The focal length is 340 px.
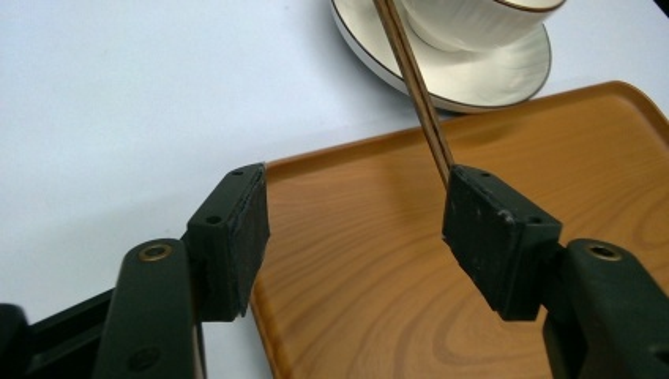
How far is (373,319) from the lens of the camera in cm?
17.2

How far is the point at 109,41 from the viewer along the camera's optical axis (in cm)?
19.2

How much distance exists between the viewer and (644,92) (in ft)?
1.104

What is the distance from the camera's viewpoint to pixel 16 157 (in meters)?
0.156

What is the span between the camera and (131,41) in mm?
196

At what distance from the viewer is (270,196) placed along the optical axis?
182mm

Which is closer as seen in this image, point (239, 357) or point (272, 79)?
point (239, 357)

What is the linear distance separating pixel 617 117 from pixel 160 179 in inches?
14.49

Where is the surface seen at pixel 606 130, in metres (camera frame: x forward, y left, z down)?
(0.289, -0.232, -0.051)

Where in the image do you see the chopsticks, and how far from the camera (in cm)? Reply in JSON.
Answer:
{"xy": [418, 95], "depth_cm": 19.6}

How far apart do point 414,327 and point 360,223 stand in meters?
0.061

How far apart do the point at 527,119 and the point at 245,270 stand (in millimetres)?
260

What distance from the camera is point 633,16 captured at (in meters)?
0.393

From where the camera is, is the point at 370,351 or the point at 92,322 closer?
the point at 92,322

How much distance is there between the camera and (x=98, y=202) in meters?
0.159

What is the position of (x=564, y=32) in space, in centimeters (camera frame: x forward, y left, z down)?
(33.6, -22.7, -15.6)

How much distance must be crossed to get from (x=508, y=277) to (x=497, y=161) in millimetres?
180
